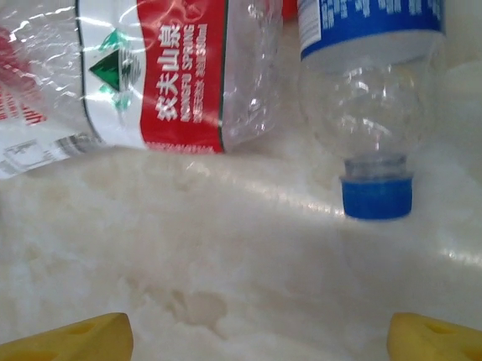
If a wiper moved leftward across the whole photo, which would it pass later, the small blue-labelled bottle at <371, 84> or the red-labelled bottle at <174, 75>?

the red-labelled bottle

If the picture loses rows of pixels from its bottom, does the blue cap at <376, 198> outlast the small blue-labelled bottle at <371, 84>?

no

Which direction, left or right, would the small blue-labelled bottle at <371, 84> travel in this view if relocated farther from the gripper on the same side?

right

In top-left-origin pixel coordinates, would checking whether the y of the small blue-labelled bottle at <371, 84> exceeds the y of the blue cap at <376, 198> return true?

no

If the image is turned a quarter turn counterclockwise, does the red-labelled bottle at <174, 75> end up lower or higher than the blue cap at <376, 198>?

lower

